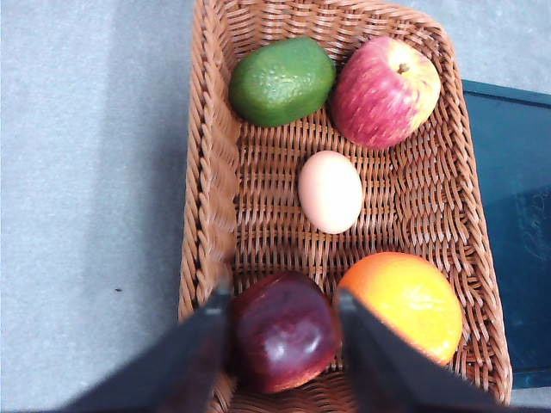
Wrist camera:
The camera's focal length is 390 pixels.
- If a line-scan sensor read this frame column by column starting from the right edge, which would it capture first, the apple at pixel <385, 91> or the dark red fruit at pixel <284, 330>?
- the apple
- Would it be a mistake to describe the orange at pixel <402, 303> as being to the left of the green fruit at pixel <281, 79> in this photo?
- yes
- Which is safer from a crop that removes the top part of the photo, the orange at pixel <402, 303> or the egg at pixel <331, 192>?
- the orange
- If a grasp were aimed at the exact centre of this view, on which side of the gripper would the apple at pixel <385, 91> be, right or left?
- right
